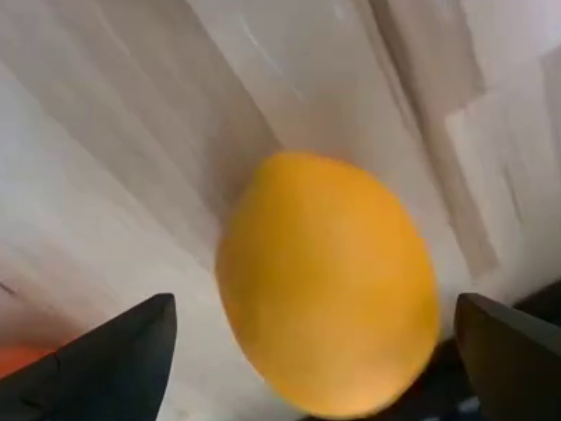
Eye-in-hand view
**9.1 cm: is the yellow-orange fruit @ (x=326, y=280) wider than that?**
No.

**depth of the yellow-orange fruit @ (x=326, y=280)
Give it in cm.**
The range from the camera to the yellow-orange fruit @ (x=326, y=280) is 10.2 cm.

